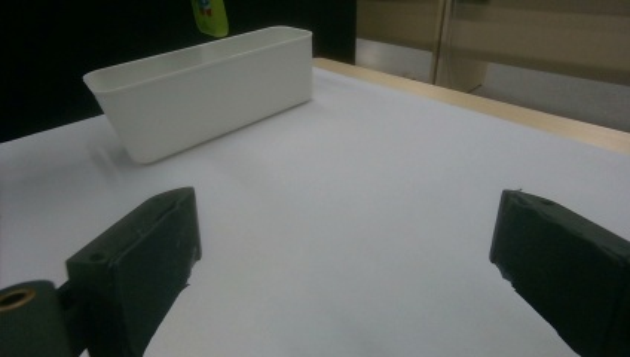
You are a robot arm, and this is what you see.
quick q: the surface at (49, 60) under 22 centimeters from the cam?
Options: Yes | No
No
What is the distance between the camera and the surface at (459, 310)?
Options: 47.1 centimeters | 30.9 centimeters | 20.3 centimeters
20.3 centimeters
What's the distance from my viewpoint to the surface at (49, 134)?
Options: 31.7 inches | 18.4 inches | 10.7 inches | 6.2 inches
18.4 inches
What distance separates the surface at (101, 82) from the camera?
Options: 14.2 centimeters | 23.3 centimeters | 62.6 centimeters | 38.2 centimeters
38.2 centimeters
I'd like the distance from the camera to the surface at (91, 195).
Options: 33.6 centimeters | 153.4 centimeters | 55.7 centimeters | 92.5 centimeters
33.6 centimeters
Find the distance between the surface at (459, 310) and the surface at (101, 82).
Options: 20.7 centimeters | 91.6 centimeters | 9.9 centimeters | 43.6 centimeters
43.6 centimeters
